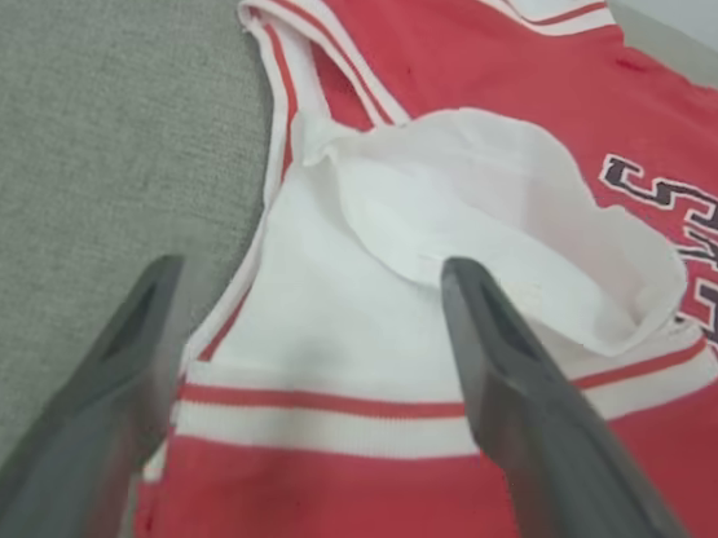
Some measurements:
### Camera-to-white sleeve near (373, 334) range? No need to be exact. Spell it out.
One hundred sixty-one millimetres.

### what is distance of the spot at pixel (118, 441) to the camera
No need to be exact. Spell it out.
Seventy-four millimetres.

### Camera distance of the spot at pixel (355, 519)? No need to be exact. Spell it out.
One hundred forty-five millimetres.

### how about the spot at pixel (397, 13), is it farther than 100 millimetres from the camera
Write 1 for yes and 0 for no.
1

